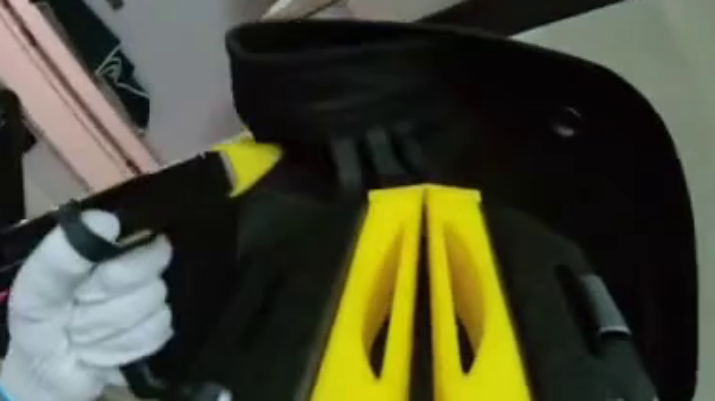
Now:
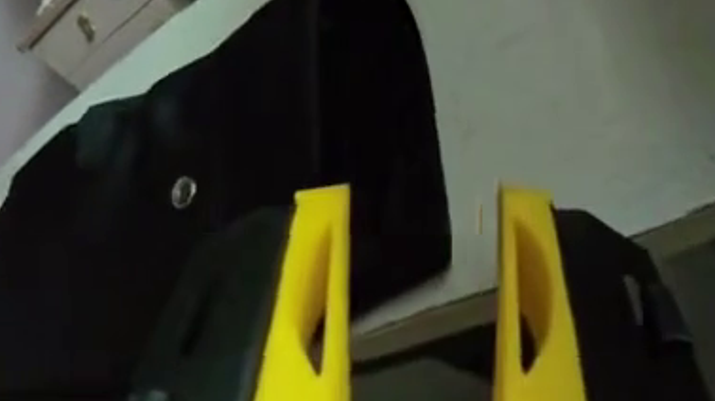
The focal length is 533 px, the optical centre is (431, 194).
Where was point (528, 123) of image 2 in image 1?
out of view
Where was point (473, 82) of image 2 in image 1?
out of view
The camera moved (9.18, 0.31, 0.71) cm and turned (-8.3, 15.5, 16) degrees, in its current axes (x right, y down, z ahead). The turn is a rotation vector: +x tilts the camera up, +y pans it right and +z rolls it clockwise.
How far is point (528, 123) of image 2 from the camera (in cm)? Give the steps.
Same point in image 1: out of view, so can't triangulate
Depth ≈ 27.5 cm
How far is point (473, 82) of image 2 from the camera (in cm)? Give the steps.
Same point in image 1: out of view, so can't triangulate
Depth ≈ 30.8 cm
